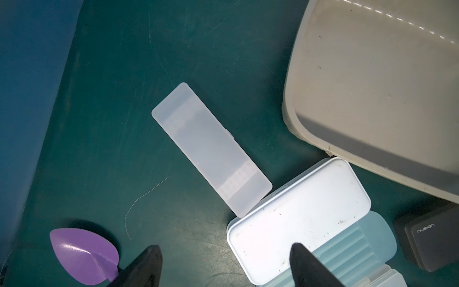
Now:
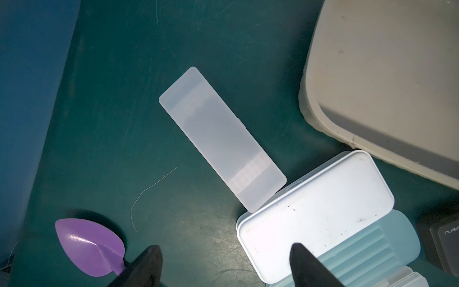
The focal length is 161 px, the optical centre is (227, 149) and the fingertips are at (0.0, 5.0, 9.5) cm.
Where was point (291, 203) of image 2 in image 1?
[276, 207]
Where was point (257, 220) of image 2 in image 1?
[245, 224]
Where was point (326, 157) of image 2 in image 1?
[309, 163]
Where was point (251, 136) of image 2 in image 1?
[238, 146]
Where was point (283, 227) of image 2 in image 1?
[270, 230]
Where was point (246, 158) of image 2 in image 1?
[234, 166]
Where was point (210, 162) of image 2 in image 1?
[200, 171]
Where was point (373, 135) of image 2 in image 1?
[350, 142]
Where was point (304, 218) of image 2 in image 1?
[289, 221]
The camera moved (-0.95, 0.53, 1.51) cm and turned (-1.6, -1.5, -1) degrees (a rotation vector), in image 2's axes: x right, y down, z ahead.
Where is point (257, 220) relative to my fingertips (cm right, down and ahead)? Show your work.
Same point in image 1: (245, 224)
Lens distortion: small
Corrected for the turn = (245, 224) rotated by (1.6, 1.5, 1) degrees = (248, 219)
Parallax in x = 248 - 257 = -9 px, too small to triangulate
Depth by eye ~ 20.9 cm
Right of the camera ~ 3.9 cm
Down from the camera ~ 8.6 cm
Offset = (right, down, depth) - fingertips = (3.9, 8.6, 20.9) - (0.0, 5.0, 9.5) = (3.9, 3.6, 11.4) cm
Would closing now pinch that exact spot? no
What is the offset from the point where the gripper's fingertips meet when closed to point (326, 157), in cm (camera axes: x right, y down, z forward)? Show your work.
Same point in image 1: (309, 163)
Lens distortion: small
Corrected for the turn = (309, 163) rotated by (1.6, 1.5, 1) degrees = (314, 160)
Parallax in x = 314 - 326 = -12 px
Pixels from centre = 314 - 227 = 87 px
Depth = (focal length * move right - pixels from centre * move ahead) / parallax = (161 * (-0.95) - 87 * 1.51) / (-12) = (-152.95 - 131.37) / (-12) = -284.32 / (-12) = 23.7 cm
Right of the camera = (x - centre x) * depth / focal length = (326 - 227) * 23.7 / 161 = 14.6 cm
Down from the camera = (y - centre y) * depth / focal length = (157 - 149) * 23.7 / 161 = 1.2 cm
Offset = (right, down, depth) - fingertips = (14.6, 1.2, 23.7) - (0.0, 5.0, 9.5) = (14.6, -3.8, 14.2) cm
Would closing now pinch that exact spot? no
